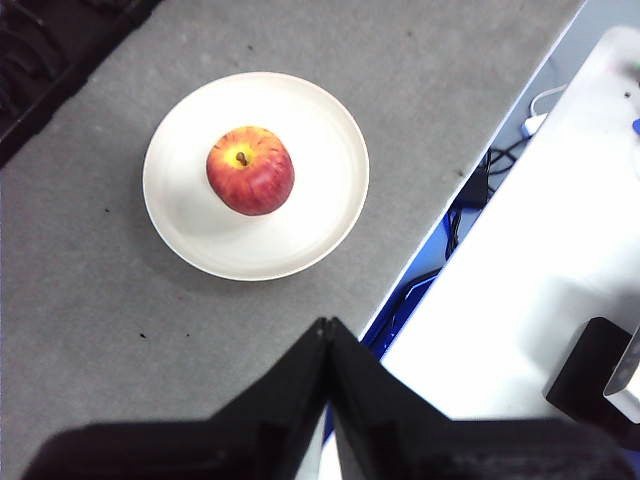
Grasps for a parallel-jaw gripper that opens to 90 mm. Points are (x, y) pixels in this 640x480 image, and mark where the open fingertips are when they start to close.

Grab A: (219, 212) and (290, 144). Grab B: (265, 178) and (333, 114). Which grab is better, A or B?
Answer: A

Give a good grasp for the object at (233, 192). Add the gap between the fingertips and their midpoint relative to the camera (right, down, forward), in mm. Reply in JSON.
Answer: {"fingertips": [[201, 191], [301, 159]], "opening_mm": 90, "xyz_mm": [-65, -56, 391]}

